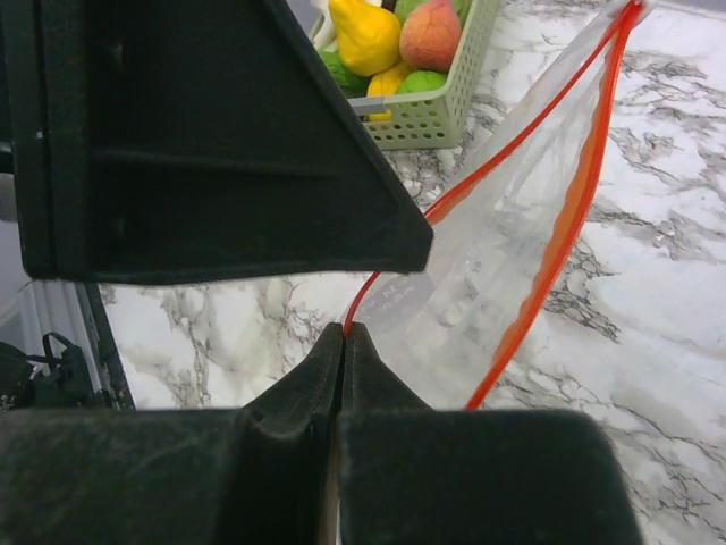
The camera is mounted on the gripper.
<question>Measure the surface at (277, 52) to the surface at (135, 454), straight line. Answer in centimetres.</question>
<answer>8.2</answer>
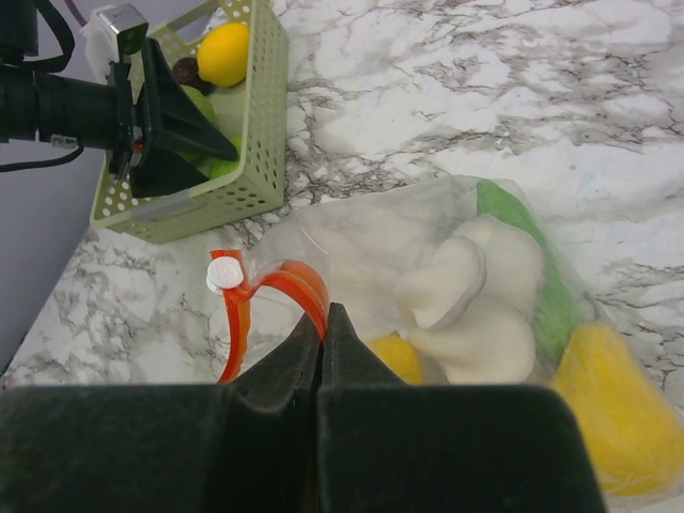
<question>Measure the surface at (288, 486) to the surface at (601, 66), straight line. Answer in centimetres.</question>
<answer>41.7</answer>
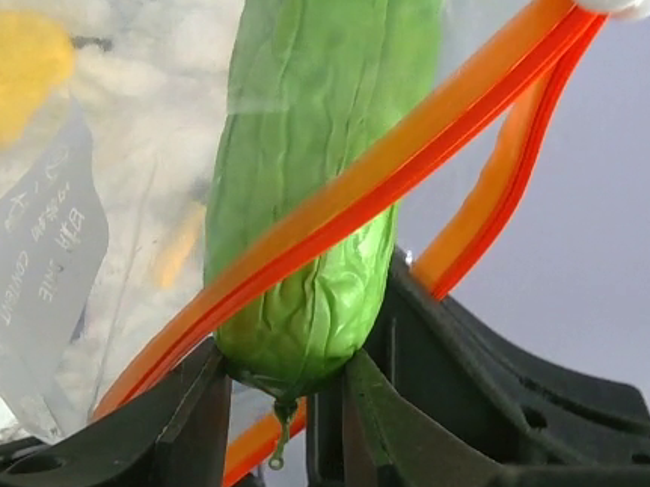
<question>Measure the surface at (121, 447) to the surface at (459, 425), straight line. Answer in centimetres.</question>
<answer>11.5</answer>
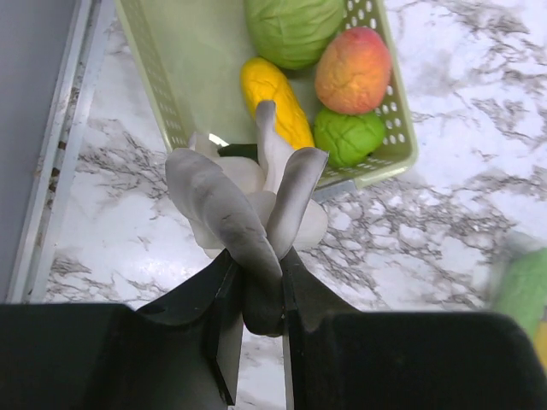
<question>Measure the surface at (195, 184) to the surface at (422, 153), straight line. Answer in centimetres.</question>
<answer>33.8</answer>
